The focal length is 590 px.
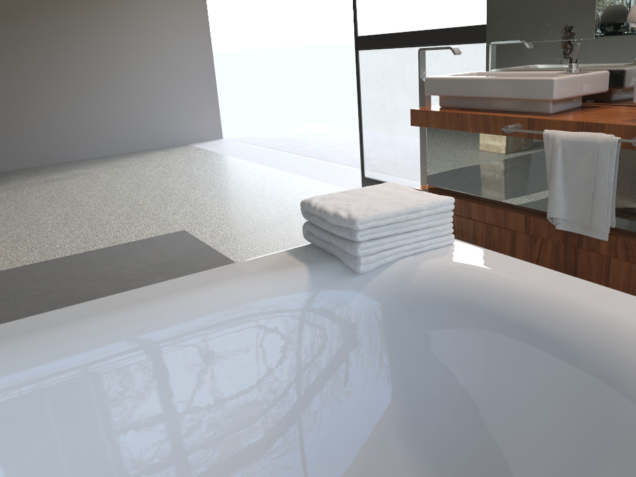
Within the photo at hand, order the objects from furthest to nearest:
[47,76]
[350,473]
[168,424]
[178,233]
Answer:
1. [47,76]
2. [178,233]
3. [350,473]
4. [168,424]

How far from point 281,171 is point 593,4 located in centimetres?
319

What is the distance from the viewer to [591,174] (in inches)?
80.5

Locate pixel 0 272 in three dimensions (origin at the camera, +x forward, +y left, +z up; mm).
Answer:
(3178, 1700, -180)

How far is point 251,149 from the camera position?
6569 millimetres

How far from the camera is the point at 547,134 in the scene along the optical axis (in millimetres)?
2170

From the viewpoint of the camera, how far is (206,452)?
1.30 metres

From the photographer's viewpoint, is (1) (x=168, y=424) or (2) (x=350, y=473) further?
(2) (x=350, y=473)

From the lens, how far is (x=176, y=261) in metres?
3.14

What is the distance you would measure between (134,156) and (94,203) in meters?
2.26

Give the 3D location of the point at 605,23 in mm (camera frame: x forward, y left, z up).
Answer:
(2505, -1227, 916)

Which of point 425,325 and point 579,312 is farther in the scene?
point 425,325

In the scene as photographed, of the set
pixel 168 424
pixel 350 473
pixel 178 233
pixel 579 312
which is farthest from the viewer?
pixel 178 233

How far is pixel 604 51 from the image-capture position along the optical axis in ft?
8.14

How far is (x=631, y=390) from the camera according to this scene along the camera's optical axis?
1003 mm

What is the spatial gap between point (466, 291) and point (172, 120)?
6390 mm

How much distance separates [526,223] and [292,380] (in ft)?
4.75

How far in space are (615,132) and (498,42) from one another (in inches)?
43.3

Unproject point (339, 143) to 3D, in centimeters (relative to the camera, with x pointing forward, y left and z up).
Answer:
(653, -24, 105)

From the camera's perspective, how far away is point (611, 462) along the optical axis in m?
1.01

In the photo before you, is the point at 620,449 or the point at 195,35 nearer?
the point at 620,449

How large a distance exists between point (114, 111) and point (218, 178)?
2391 millimetres

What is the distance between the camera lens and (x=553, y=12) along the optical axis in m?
2.62
